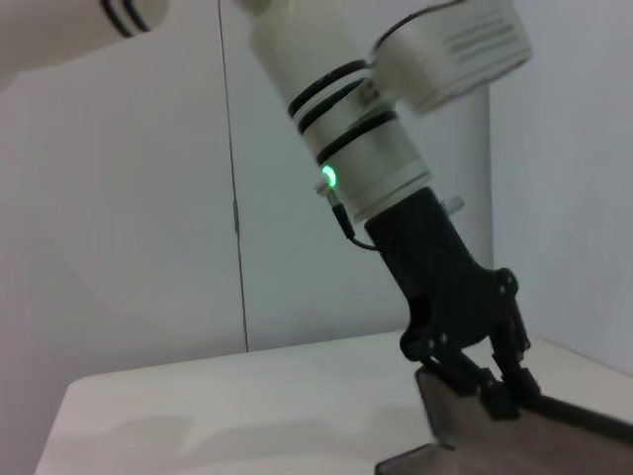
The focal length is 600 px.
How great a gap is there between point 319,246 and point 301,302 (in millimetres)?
83

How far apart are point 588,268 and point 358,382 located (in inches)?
11.75

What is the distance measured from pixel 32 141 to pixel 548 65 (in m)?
0.631

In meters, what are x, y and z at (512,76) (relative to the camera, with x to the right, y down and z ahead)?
(0.253, -0.217, 0.804)

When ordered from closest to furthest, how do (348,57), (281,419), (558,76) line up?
(348,57)
(281,419)
(558,76)

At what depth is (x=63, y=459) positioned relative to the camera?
529 millimetres

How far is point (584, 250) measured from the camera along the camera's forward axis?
0.708m

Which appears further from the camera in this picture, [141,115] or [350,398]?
[141,115]

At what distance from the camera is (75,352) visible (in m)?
0.772

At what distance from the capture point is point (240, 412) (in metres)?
0.612

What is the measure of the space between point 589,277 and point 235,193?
44.9 centimetres

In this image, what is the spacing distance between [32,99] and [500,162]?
0.615 meters

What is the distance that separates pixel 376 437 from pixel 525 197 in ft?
1.377

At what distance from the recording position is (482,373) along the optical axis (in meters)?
0.382

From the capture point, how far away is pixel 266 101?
2.596 feet

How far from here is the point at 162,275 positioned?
78.8 centimetres

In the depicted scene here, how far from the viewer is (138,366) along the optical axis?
792 millimetres

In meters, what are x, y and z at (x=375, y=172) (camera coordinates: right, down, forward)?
(0.032, -0.041, 0.365)

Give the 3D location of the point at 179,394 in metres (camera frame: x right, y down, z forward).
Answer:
(-0.160, 0.173, 0.672)

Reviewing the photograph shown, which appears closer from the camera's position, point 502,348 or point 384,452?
point 502,348

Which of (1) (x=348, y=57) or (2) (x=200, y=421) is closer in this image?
(1) (x=348, y=57)

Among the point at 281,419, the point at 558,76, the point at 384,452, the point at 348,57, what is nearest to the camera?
the point at 348,57

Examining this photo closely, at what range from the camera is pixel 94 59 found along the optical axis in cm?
72.8
